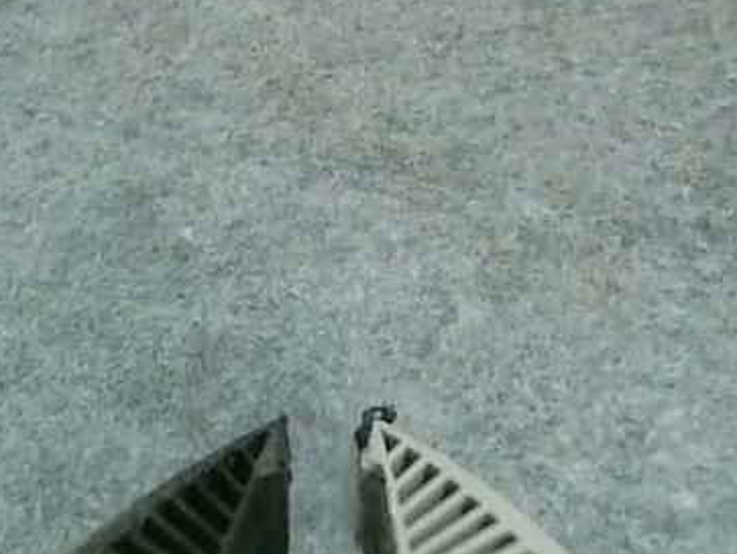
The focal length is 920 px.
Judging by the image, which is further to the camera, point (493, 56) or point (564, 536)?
point (493, 56)

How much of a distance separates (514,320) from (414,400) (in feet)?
0.093

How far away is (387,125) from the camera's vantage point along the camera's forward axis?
9.53 inches

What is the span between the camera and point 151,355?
0.719ft

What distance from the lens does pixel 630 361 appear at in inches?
7.69

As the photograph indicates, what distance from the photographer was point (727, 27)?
0.780 feet

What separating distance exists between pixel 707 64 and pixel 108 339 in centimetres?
16.2

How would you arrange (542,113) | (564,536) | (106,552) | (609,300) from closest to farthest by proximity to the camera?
(106,552) < (564,536) < (609,300) < (542,113)

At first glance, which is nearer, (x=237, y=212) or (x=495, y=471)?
(x=495, y=471)

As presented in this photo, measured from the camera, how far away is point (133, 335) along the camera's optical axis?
223mm

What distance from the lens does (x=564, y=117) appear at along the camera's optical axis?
0.761 feet

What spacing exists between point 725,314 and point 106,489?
0.139m

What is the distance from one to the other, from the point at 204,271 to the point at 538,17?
112 millimetres

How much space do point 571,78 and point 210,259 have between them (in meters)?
0.102

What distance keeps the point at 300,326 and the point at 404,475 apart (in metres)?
0.100

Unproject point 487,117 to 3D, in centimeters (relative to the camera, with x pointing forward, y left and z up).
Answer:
(23.7, -3.0, 4.1)

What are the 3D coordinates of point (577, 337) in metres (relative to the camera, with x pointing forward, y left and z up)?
(0.200, -0.045, -0.013)

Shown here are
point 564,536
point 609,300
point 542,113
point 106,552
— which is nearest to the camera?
point 106,552

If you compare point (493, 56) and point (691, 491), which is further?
point (493, 56)

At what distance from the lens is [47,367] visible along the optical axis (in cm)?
22.3

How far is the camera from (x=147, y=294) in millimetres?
229

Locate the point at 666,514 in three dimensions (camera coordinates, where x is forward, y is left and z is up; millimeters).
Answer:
(178, -57, -45)

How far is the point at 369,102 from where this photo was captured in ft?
0.813
